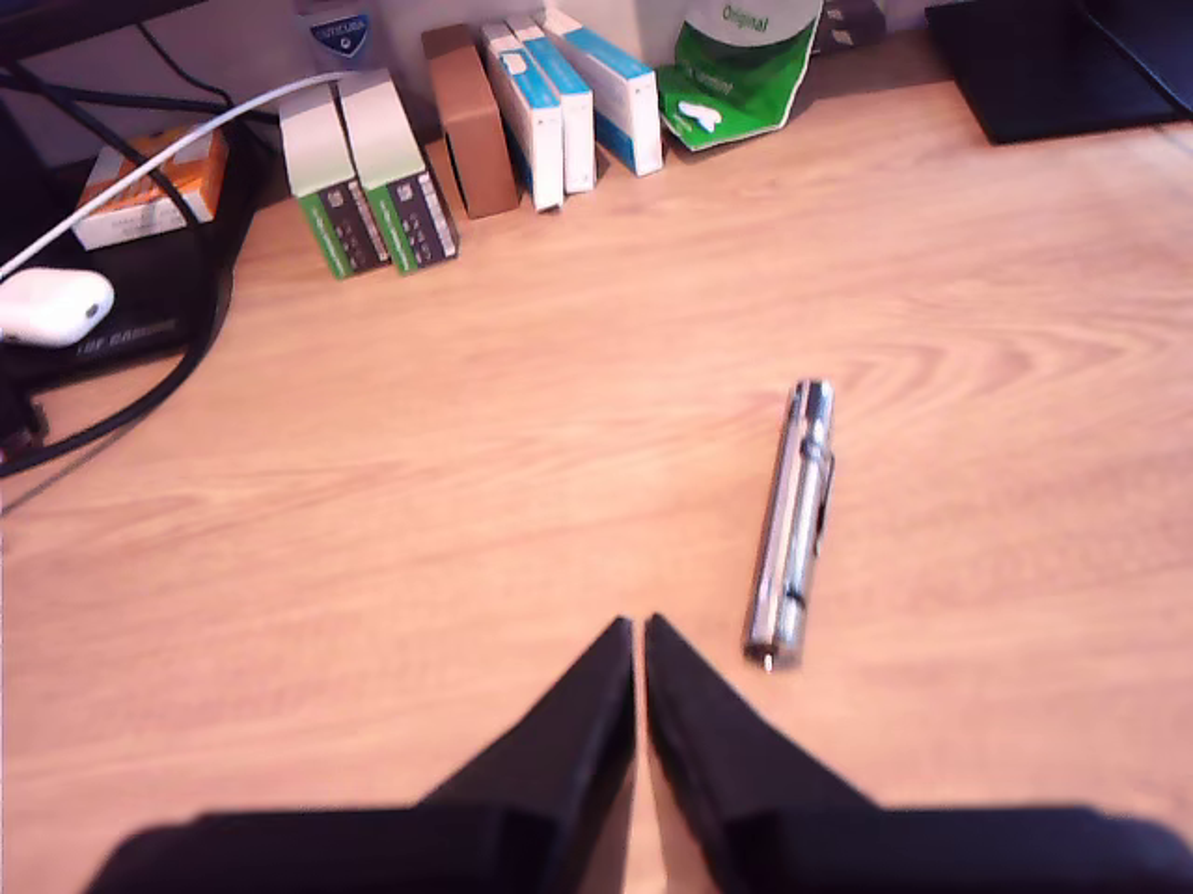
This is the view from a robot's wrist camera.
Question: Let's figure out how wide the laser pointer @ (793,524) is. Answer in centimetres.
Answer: I'd say 1.8 cm.

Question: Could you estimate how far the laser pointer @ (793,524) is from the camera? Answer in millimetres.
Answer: That's 256 mm.

